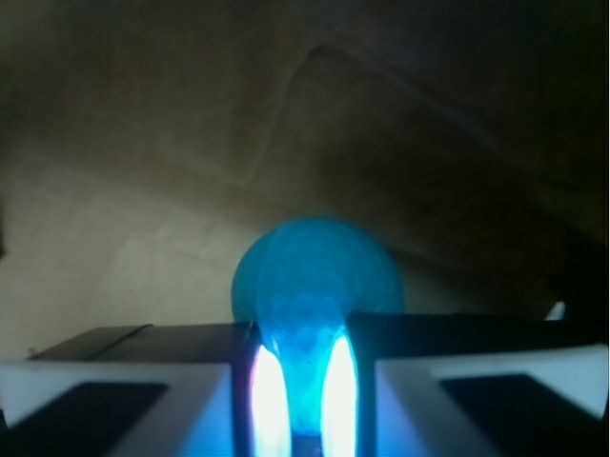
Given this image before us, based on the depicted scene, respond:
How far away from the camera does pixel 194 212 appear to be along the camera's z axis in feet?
0.271

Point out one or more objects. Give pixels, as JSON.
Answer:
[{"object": "blue ball", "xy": [319, 287]}]

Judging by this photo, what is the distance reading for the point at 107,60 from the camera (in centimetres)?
7.1

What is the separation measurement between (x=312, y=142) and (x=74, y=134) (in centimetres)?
6.3

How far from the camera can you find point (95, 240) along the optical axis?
79 millimetres

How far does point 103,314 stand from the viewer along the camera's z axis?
0.074m

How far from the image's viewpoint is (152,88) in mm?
73

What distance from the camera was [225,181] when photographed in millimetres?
81

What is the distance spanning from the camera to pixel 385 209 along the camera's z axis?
0.265 ft

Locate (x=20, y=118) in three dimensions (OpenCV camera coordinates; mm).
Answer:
(-75, -32, 81)

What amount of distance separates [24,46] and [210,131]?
0.053 m

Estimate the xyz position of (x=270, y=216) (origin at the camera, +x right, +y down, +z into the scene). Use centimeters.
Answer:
(-0.5, -0.4, 8.2)

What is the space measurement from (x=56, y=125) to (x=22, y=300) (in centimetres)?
4.7

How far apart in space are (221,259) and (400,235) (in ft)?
0.154

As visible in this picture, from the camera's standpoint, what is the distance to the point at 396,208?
3.18 inches
